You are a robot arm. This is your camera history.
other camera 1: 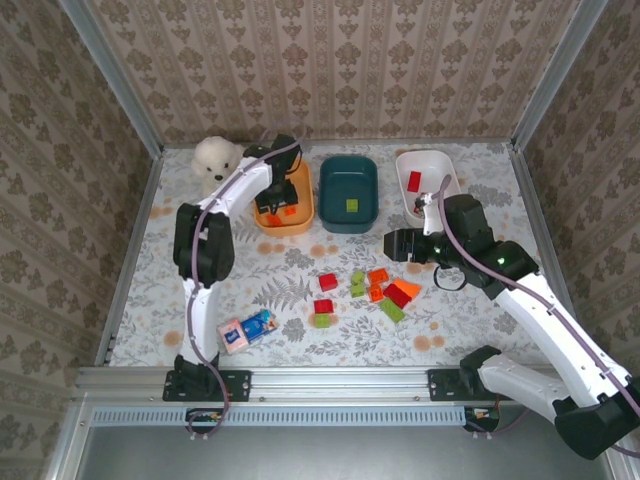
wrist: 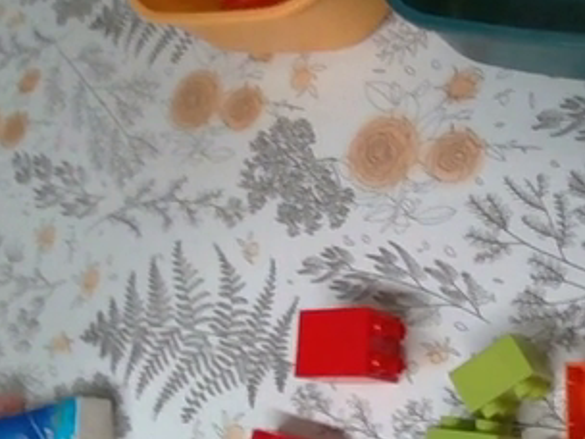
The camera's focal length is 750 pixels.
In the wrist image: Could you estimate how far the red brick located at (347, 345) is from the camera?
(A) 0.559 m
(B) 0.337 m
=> B
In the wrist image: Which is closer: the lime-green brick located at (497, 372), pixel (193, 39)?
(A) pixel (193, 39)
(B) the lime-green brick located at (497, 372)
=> B
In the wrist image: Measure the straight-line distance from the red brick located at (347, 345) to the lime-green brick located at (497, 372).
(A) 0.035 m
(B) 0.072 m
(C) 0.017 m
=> B
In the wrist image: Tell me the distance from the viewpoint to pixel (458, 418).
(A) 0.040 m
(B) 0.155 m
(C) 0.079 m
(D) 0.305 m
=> D
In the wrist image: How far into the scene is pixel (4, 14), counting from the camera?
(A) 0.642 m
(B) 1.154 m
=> A
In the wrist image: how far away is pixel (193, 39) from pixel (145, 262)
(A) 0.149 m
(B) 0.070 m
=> A
